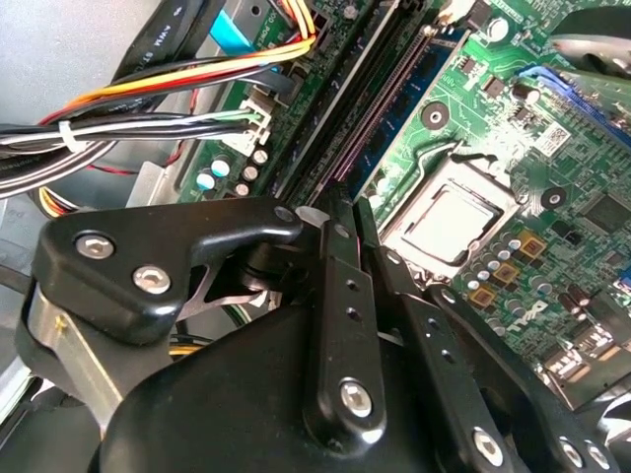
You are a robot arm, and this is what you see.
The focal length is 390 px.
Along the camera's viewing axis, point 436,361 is 8.3 centimetres out.
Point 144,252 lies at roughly 7.8 centimetres from the camera.
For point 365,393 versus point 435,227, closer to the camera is point 365,393.
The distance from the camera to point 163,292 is 7.2 centimetres.
